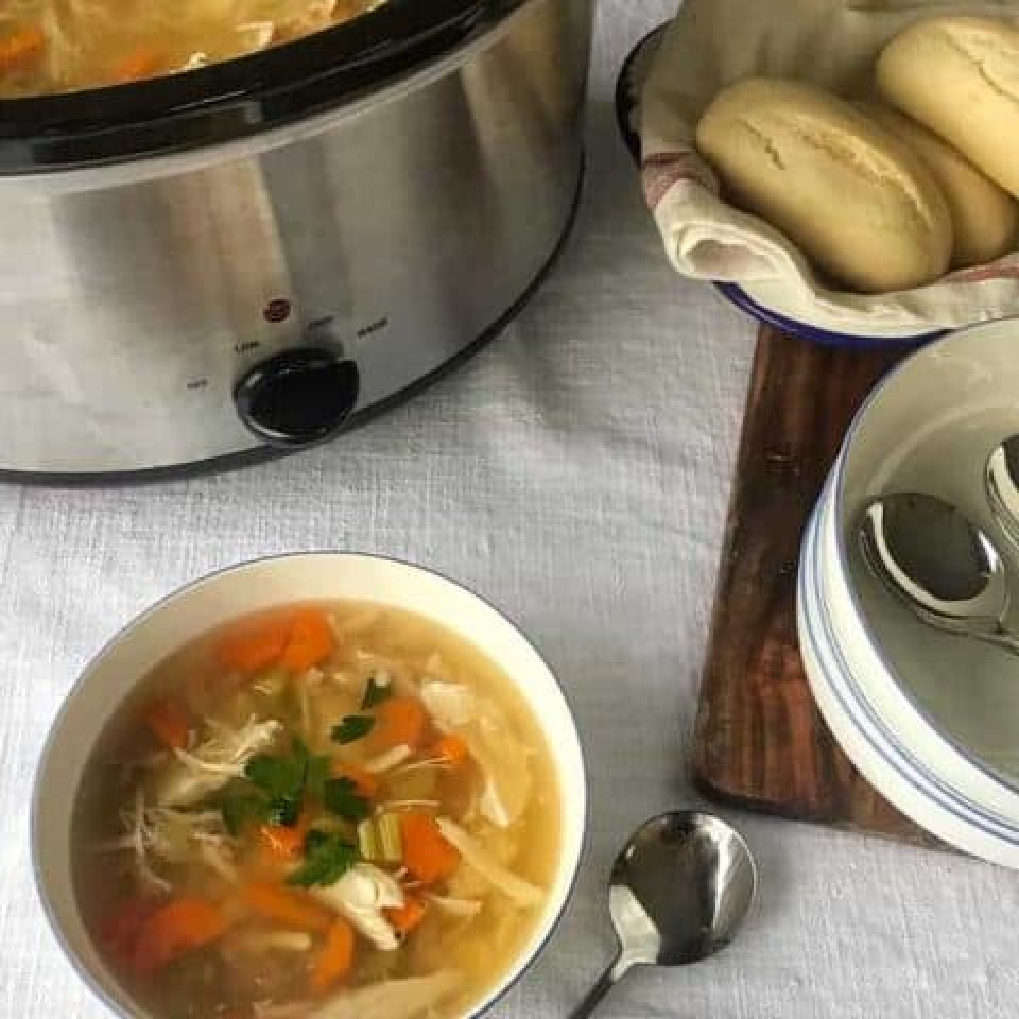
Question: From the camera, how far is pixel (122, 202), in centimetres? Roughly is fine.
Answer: around 79 centimetres

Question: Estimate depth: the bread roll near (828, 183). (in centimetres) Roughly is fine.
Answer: around 89 centimetres

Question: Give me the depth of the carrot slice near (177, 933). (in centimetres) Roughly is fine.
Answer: around 79 centimetres

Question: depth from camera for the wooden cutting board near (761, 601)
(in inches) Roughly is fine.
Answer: around 35 inches

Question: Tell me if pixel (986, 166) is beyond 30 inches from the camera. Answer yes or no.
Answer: yes

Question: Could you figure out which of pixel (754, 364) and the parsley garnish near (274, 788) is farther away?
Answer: pixel (754, 364)

